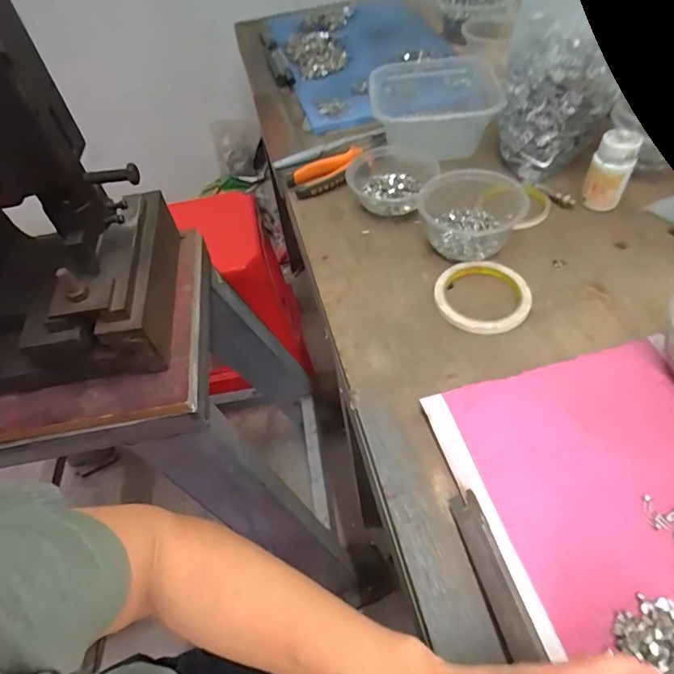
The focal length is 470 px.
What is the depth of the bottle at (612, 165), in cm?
54.8
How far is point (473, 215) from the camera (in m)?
0.501
